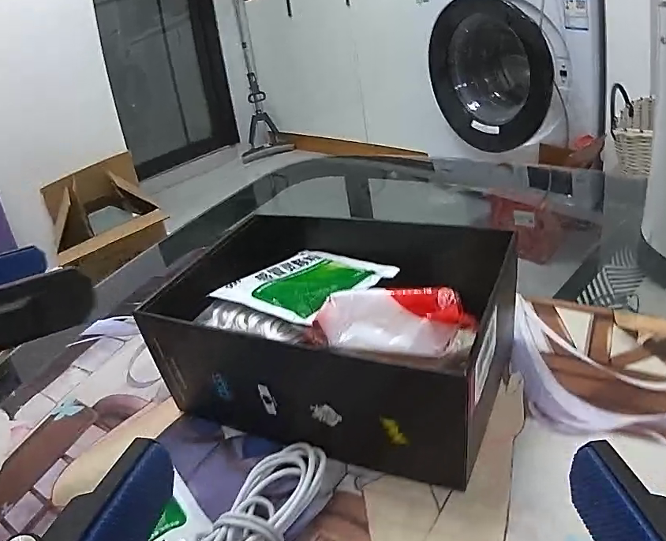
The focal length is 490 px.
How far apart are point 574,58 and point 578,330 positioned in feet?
3.693

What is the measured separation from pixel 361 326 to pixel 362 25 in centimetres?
181.2

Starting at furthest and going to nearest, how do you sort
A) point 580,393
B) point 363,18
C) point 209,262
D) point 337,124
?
1. point 337,124
2. point 363,18
3. point 209,262
4. point 580,393

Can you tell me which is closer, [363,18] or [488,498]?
[488,498]

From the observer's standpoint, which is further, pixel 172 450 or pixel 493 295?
pixel 172 450

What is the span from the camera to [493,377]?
216 millimetres

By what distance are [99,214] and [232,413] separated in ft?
4.079

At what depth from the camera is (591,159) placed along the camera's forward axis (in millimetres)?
1112

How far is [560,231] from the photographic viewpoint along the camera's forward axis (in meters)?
0.407

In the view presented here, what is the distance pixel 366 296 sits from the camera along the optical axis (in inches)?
7.44

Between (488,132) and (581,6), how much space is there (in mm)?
470

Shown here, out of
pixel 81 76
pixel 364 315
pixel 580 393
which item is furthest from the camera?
pixel 81 76

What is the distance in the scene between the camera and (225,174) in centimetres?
232.7

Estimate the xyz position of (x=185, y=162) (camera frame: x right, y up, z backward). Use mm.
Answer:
(-754, 559, -2359)

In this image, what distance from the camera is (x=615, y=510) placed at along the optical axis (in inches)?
2.96

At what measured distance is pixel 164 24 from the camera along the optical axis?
2050 mm

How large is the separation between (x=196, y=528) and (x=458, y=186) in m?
0.474

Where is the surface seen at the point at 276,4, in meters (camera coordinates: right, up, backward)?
(-0.284, 1.252, -2.022)

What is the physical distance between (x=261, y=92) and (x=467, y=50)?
4.257 ft

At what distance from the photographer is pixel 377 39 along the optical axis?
1.683 meters

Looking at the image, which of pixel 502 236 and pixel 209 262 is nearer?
pixel 502 236

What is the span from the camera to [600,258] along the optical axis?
35.3 centimetres

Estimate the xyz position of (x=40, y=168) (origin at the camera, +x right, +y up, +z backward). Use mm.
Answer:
(-945, 344, -1334)
